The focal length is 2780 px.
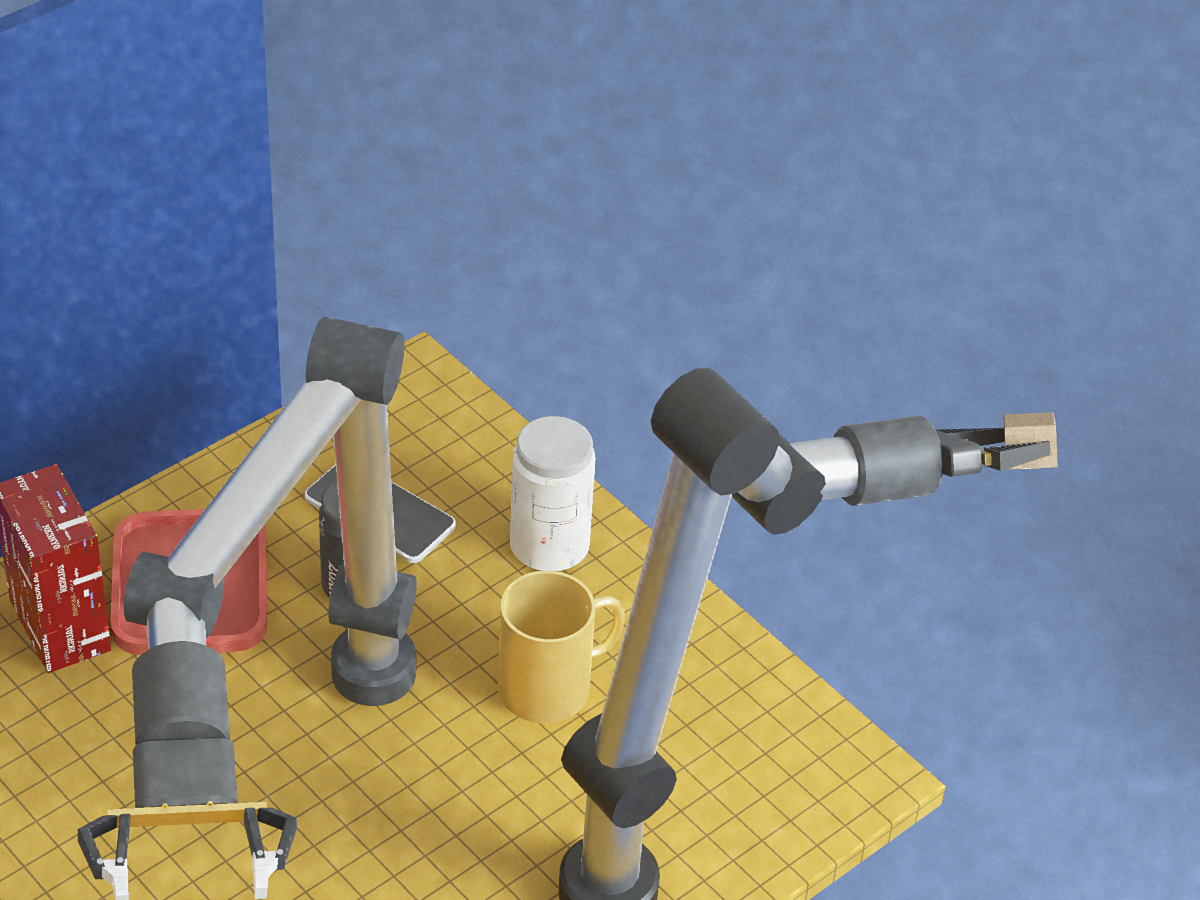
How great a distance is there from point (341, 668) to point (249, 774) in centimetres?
12.8

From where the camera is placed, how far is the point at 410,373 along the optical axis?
2846mm

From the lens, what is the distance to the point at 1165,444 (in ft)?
12.183

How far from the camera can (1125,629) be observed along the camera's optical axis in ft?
11.417

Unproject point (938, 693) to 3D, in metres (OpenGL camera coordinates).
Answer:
(0.413, -0.297, -3.393)

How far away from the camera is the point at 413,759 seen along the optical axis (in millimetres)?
2499

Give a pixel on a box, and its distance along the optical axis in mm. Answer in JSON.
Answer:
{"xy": [53, 568], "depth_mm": 2457}

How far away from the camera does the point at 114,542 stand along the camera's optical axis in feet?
8.670

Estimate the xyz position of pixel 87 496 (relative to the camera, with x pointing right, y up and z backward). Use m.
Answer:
(-0.579, -0.053, -3.139)

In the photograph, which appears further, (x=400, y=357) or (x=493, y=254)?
(x=493, y=254)

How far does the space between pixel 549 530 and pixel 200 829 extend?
0.436 meters

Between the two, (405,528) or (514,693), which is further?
(405,528)

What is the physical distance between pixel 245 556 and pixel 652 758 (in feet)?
1.880

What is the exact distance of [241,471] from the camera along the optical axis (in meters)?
2.225

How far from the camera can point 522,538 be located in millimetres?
2640

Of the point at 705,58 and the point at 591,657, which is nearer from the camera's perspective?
the point at 591,657

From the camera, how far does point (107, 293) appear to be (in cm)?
296.4

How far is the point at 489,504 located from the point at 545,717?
278mm
